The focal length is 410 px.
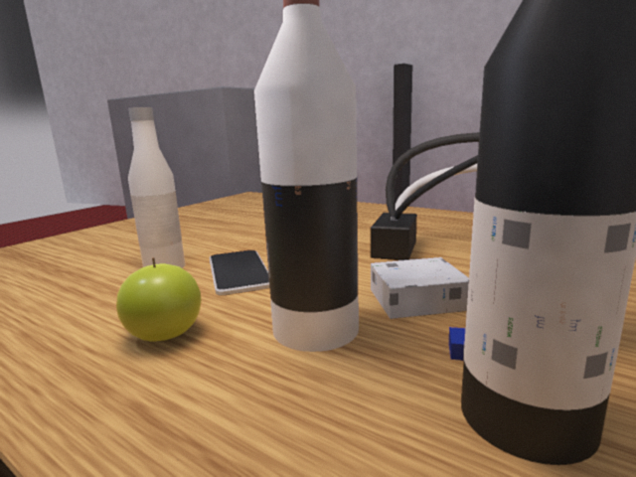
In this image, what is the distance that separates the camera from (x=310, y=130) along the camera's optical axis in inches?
12.79

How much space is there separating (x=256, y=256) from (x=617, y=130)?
49.9 centimetres

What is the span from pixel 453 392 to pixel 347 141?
8.55 inches

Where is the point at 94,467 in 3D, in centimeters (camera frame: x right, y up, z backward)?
(-14.2, -14.6, -26.0)

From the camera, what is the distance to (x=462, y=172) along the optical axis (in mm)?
617

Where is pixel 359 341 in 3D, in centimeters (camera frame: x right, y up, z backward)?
(4.0, -9.9, -39.5)

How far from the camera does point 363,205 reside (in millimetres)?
1005

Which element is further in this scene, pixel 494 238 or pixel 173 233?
pixel 173 233

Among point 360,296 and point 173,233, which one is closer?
point 360,296

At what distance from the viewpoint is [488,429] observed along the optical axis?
10.45 inches

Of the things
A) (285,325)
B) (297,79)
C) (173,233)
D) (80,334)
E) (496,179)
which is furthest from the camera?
(173,233)

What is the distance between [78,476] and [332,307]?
0.713 ft

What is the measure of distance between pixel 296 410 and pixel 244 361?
0.084 m

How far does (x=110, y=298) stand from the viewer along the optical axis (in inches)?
20.33

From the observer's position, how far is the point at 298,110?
0.321m

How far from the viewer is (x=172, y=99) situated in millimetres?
1466

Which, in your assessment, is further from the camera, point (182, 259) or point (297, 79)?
point (182, 259)

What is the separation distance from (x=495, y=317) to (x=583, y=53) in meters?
0.145

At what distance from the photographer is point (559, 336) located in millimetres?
225

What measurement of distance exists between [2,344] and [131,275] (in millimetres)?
158

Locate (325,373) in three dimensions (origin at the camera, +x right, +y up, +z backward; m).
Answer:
(0.006, -0.114, -0.348)

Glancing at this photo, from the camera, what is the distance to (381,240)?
610mm

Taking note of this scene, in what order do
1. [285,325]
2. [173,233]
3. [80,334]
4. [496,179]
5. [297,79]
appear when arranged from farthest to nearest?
[173,233]
[80,334]
[285,325]
[297,79]
[496,179]
